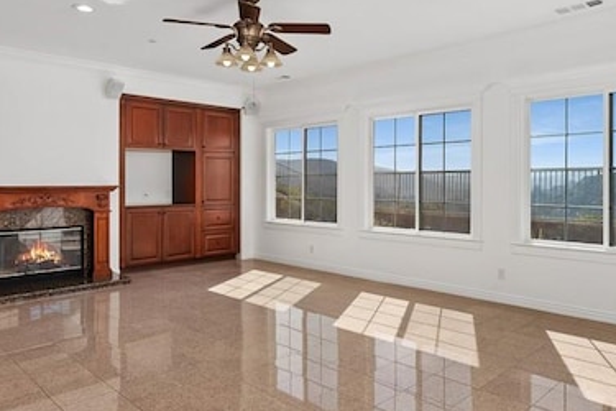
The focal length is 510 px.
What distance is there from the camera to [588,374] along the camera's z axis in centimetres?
357

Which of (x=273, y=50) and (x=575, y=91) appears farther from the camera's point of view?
(x=575, y=91)

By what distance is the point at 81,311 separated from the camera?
17.2ft

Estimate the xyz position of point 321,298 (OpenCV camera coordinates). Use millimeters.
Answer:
(150, 1035, 5781)

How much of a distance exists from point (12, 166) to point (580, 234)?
248 inches

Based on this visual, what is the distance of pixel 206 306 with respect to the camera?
5413 mm

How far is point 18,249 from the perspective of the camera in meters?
6.14

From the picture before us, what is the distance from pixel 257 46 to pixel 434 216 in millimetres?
3228

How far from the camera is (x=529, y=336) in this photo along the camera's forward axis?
4388 millimetres

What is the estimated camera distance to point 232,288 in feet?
20.7

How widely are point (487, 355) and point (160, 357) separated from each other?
8.13ft

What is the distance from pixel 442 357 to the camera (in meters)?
3.89

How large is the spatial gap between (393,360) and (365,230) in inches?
123

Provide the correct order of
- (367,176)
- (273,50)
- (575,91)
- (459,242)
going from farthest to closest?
(367,176)
(459,242)
(575,91)
(273,50)

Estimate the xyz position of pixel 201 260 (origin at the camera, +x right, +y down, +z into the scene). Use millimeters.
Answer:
(-1674, 853, 8074)

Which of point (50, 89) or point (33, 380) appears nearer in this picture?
point (33, 380)

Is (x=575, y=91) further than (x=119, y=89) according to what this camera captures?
No

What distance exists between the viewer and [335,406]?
10.1 feet

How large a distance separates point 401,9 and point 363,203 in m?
2.93

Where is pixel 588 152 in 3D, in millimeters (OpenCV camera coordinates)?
(2761, -530, 4957)

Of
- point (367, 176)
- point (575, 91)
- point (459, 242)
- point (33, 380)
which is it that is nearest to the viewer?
point (33, 380)

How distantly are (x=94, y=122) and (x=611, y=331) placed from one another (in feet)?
20.5

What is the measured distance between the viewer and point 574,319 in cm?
488
